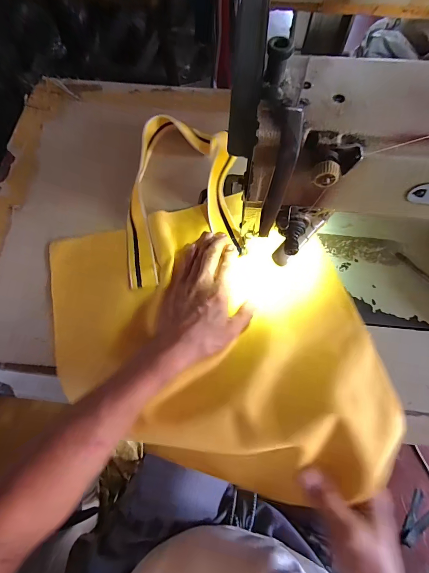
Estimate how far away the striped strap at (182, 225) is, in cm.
39.4
